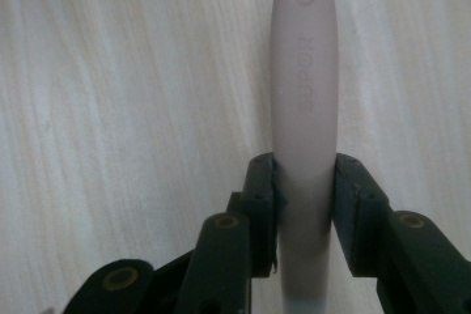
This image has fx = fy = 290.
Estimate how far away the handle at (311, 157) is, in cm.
9.3
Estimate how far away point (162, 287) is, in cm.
6.1
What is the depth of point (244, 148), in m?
0.124
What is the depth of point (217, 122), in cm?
12.3
